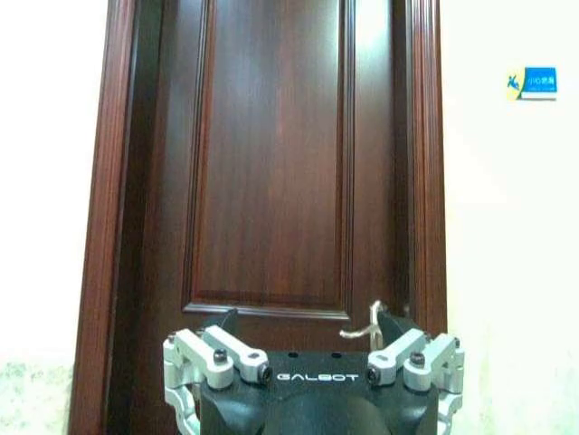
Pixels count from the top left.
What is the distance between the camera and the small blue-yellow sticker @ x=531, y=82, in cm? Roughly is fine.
~69 cm.
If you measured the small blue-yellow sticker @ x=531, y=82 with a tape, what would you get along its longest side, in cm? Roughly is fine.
~11 cm.
